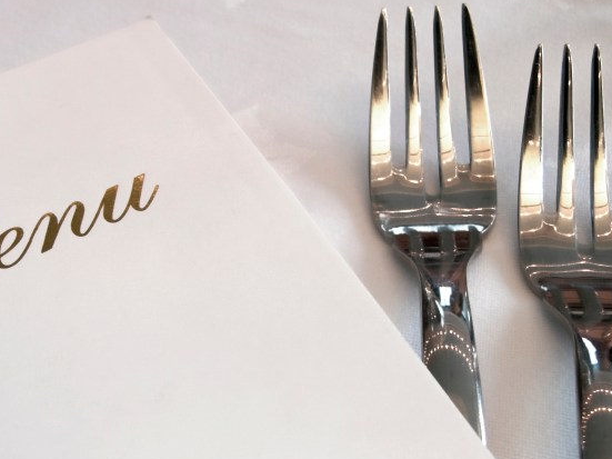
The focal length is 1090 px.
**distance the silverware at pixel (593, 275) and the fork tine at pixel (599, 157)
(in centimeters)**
3.0 cm

